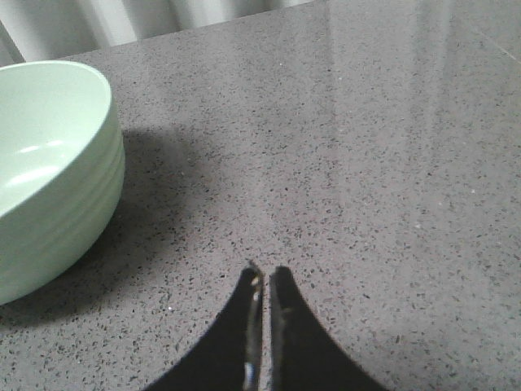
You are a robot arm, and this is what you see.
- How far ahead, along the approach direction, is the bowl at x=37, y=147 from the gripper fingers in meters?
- 0.232 m
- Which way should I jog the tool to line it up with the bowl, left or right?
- Left
